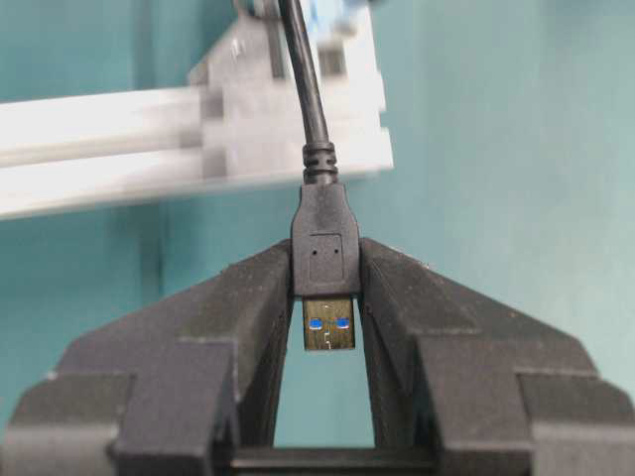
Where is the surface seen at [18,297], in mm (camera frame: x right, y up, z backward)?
(-95, -21, -208)

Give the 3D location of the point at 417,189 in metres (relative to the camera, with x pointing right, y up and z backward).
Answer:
(0.040, 0.016, -0.231)

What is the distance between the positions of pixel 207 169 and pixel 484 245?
4.27 inches

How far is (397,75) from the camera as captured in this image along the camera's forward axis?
0.231 meters

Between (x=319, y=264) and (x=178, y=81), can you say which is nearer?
(x=319, y=264)

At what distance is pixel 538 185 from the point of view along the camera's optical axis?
0.238 meters

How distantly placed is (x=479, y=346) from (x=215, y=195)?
143mm

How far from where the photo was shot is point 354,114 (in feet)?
0.663

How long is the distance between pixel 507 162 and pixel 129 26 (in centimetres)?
14.5

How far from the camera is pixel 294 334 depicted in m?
0.222

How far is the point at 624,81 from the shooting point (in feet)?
0.804

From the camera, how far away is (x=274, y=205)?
0.729ft

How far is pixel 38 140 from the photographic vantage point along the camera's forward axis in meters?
0.183

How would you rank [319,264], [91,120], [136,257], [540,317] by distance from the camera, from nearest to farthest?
1. [319,264]
2. [91,120]
3. [136,257]
4. [540,317]

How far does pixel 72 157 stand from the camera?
0.619 ft

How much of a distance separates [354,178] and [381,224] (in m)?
0.019

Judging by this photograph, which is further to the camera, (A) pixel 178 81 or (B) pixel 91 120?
(A) pixel 178 81
